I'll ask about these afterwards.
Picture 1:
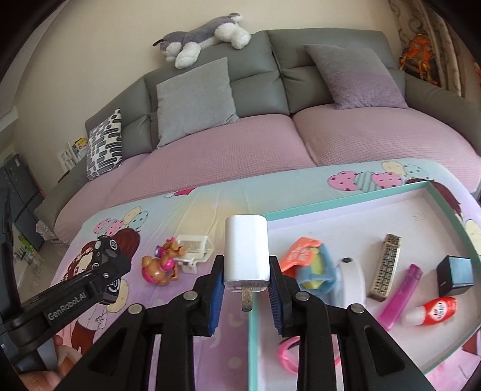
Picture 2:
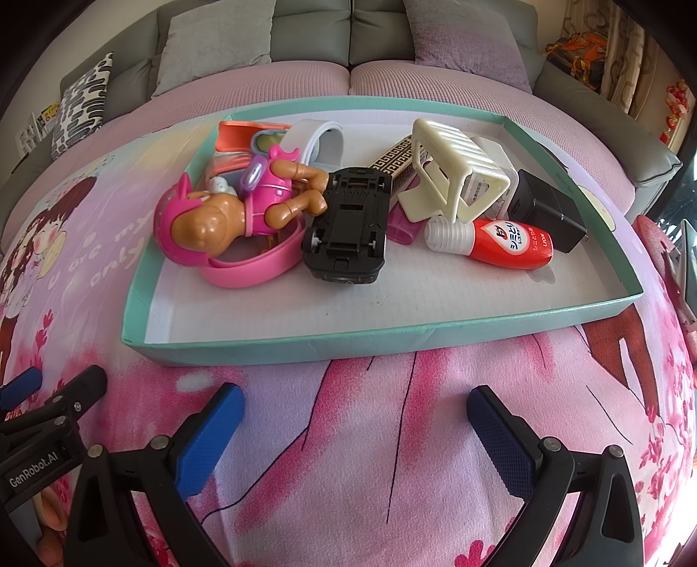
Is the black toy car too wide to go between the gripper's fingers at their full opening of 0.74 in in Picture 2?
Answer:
Yep.
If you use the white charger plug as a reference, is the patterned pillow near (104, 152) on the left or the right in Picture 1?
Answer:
Left.
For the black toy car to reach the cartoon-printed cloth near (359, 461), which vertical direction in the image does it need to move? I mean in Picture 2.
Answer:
Down.
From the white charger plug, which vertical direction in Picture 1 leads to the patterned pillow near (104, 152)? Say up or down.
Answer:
Up.
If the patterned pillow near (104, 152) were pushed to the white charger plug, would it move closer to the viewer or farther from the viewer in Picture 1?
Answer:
Closer.
